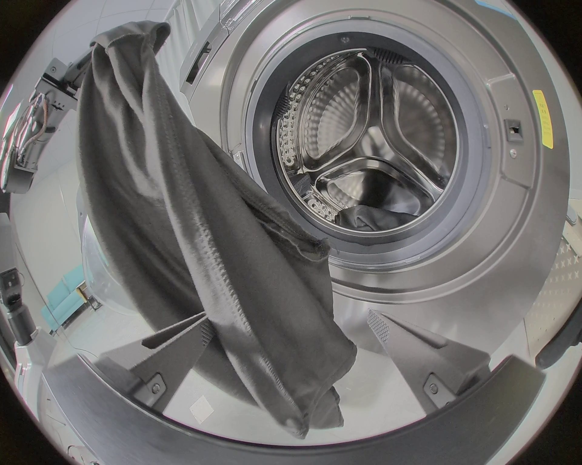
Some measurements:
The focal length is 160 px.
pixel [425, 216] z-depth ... 19.5 cm
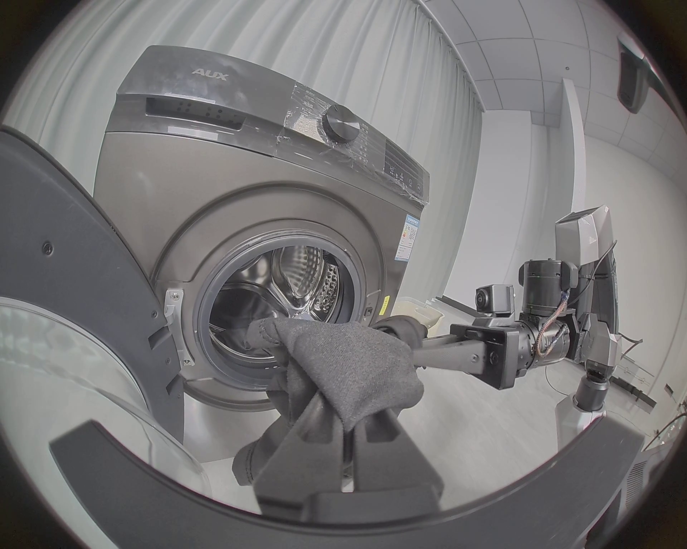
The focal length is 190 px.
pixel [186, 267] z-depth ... 19.5 cm
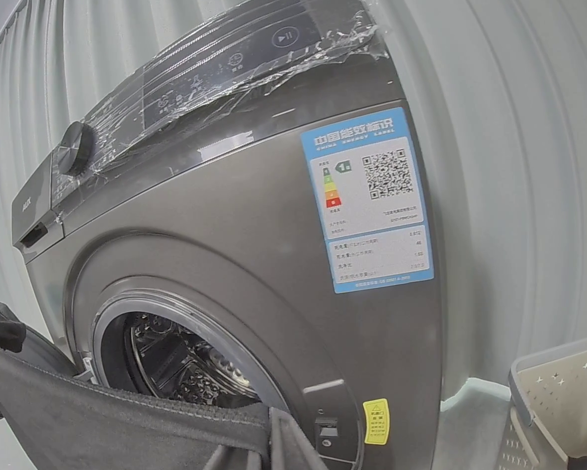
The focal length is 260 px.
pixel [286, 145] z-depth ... 18.1 cm
